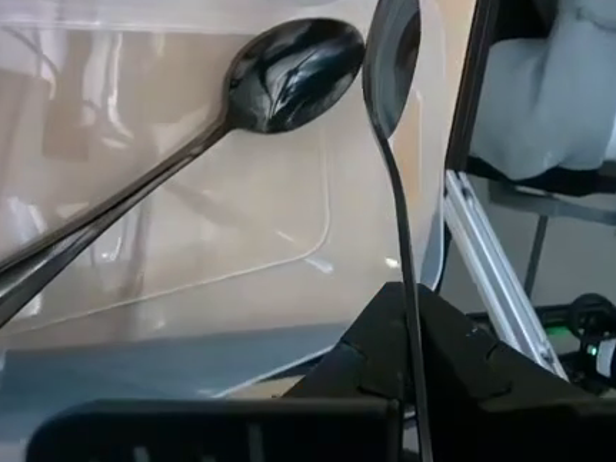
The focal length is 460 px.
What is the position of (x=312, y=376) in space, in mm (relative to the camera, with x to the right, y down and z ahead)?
(1, 20, 64)

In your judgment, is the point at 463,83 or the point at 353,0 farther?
the point at 463,83

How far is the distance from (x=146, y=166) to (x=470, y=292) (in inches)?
7.76

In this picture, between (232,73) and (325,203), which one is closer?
(232,73)

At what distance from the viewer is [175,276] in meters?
0.24

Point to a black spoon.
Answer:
(393,70)

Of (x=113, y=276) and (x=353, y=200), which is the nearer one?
(x=113, y=276)

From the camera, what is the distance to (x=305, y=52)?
0.670 feet

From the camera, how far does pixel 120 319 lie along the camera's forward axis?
0.23m

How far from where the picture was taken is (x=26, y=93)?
19.3 cm

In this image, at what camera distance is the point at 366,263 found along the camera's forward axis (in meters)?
0.30

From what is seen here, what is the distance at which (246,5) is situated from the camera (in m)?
0.23

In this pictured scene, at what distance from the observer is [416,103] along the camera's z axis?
28.9 centimetres

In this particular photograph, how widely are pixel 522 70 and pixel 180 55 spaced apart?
1.774 ft

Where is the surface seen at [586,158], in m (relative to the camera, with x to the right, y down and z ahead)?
(0.427, -0.112, 0.659)

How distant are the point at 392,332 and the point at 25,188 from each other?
0.592ft

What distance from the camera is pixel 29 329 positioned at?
0.21 metres

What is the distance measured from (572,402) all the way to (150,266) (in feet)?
0.71
